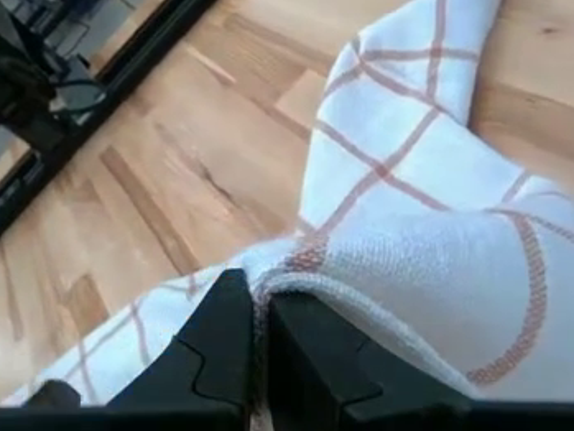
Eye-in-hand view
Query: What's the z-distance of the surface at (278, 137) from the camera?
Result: 430 mm.
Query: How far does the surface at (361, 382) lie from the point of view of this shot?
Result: 64 mm.
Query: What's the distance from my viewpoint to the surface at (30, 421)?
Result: 32 mm.
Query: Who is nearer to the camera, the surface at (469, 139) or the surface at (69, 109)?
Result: The surface at (469, 139).
